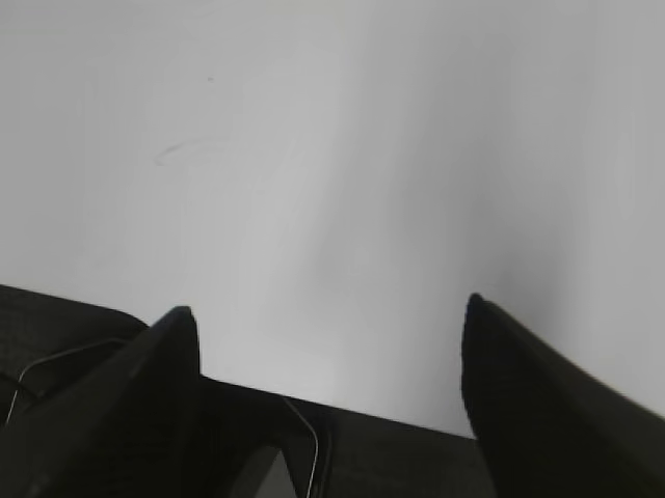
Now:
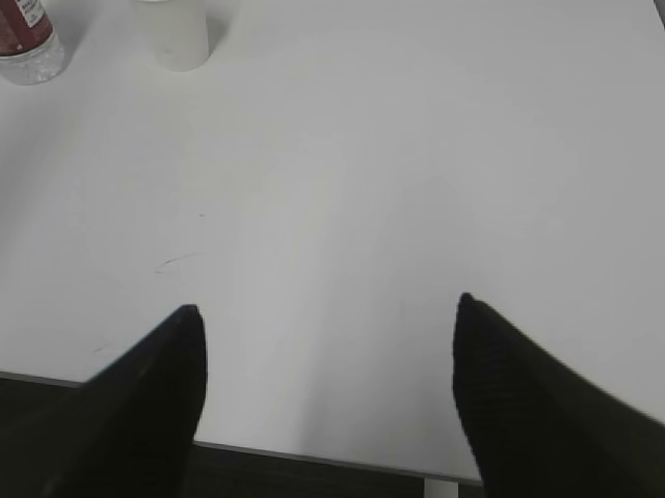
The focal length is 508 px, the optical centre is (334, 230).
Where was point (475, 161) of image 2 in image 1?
[599, 17]
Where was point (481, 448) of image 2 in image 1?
on the gripper
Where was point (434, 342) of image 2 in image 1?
[502, 286]
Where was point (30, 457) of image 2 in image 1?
on the gripper
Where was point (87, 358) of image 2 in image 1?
[91, 273]
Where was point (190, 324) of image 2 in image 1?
on the gripper
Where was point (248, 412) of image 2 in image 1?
[275, 352]
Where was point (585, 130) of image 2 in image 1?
out of view
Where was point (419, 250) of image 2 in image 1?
[499, 157]
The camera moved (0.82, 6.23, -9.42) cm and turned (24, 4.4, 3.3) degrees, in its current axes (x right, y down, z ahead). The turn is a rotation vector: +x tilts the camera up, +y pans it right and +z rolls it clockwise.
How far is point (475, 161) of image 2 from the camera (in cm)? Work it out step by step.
Same point in image 1: (599, 17)
Lens distortion: small
Corrected for the turn = (599, 17) rotated by (-24, -4.4, -3.3) degrees = (527, 232)
Parallax in y = 232 − 161 = 71 px
Pixels from centre = 232 − 230 = 2 px
Depth = (focal length × move down − pixels from centre × move ahead) / parallax = (508 × 6.23 − 2 × (-9.42)) / 71 = (3164.84 − (-18.84)) / 71 = 3183.68 / 71 = 44.8 cm
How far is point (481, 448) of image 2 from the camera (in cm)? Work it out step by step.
Same point in image 1: it moves with the camera, so can't triangulate
Estimated depth ≈ 10.4 cm
